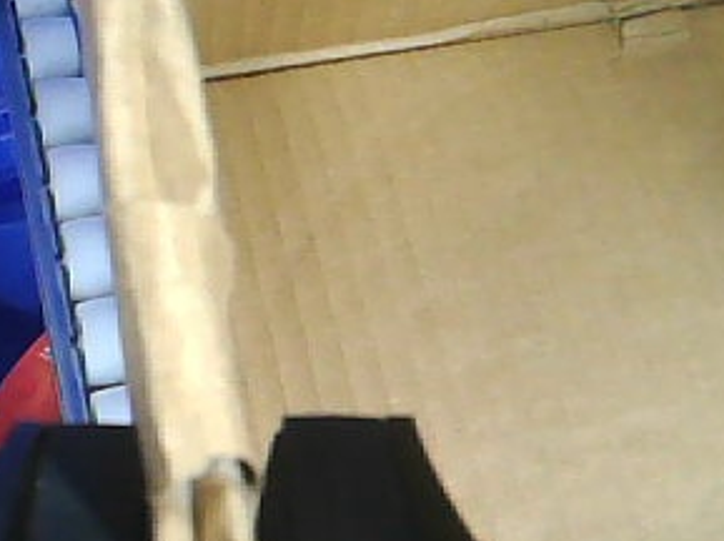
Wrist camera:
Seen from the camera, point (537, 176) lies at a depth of 34 centimeters.
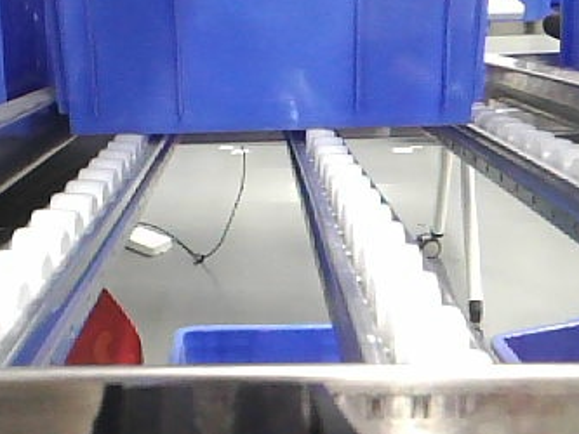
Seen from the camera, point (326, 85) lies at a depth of 68 centimeters.
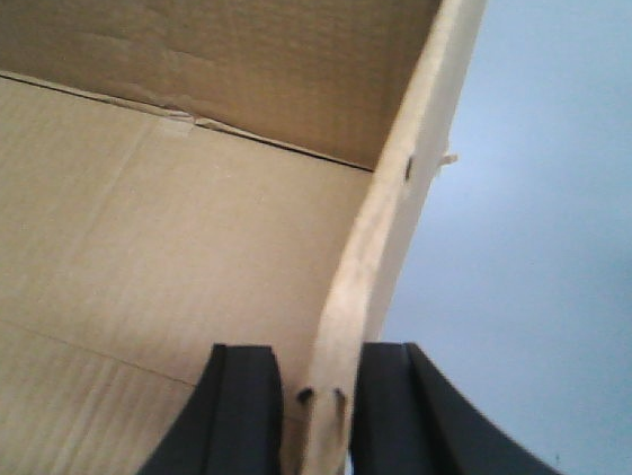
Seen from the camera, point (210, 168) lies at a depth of 33 centimeters.
